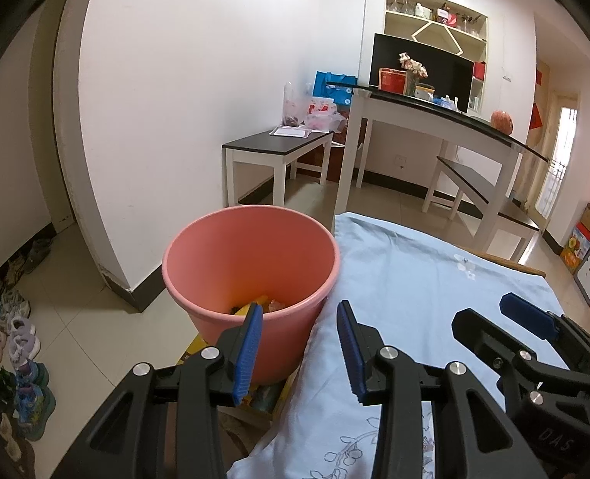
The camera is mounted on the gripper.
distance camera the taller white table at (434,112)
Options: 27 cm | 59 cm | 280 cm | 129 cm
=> 59 cm
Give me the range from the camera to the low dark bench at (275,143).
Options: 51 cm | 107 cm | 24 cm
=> 107 cm
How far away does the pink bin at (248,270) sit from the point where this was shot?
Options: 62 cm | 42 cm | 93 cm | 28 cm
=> 42 cm
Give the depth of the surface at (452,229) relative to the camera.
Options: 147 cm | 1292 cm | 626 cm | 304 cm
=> 147 cm
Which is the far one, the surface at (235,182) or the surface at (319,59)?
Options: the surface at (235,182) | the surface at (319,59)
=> the surface at (319,59)
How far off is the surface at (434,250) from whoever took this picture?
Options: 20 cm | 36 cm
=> 36 cm
